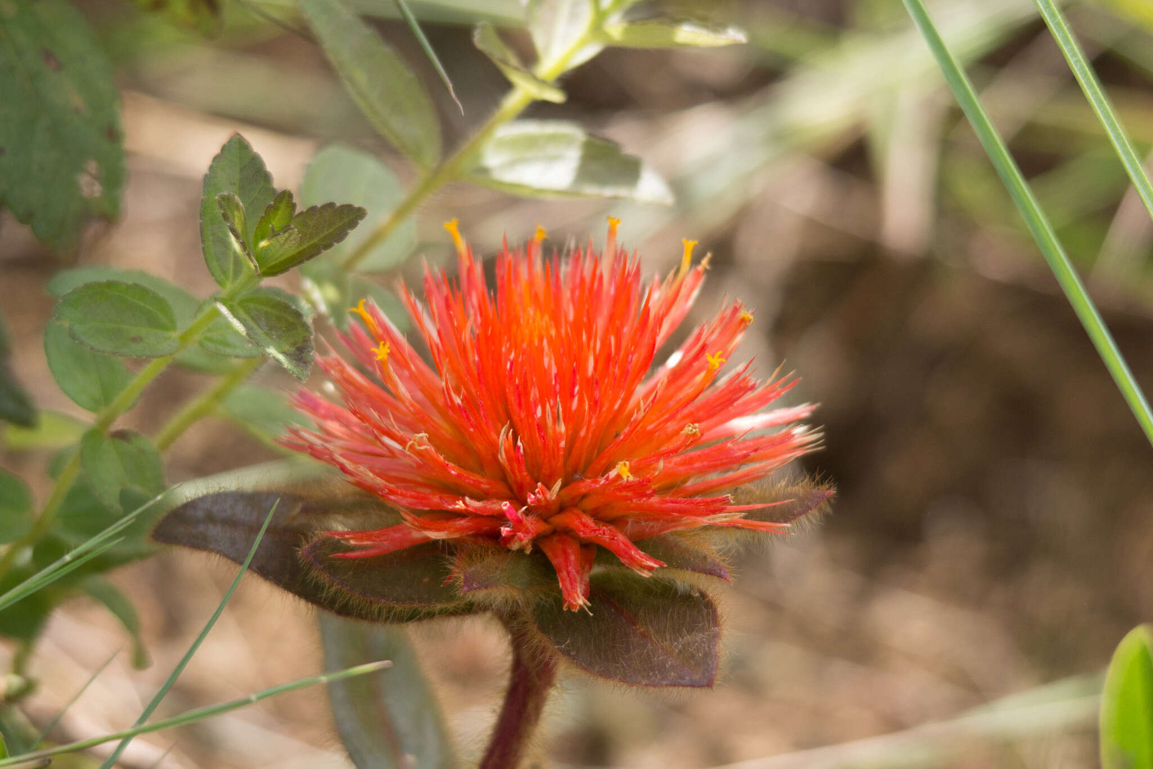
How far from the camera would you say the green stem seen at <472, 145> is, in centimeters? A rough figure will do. 12 cm.
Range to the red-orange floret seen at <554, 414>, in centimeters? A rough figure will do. 10 cm.
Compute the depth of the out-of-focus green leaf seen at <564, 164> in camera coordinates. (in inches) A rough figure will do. 5 in.
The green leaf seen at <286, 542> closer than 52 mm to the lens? Nope.
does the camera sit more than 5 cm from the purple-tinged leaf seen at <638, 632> Yep.
